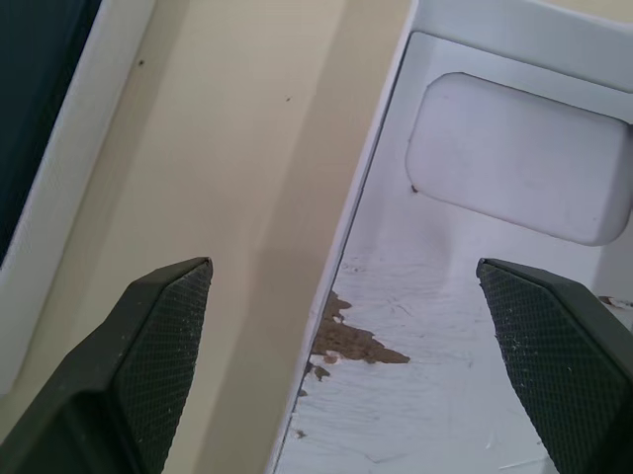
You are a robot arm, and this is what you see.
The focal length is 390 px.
1. I need to know: is the spot at pixel (139,313) over 1.3 inches from the camera? (yes/no)
Yes
2. What's the straight distance from the spot at pixel (238,151) over to the spot at pixel (167,341)? Use inches. Roughly is fine.
3 inches
3. Give the depth of the spot at pixel (167,341) relative to the camera. Use inches. Roughly is fine.
3 inches
4. Please tell me the depth of the spot at pixel (238,151) as seen from the camera. Use inches. Roughly is fine.
5 inches
5. How far into the scene is the spot at pixel (403,245), counting from the camera? Use inches. Roughly is fine.
5 inches
6. Along the viewing direction, how far away is the spot at pixel (379,372)? Use inches. Roughly is fine.
5 inches
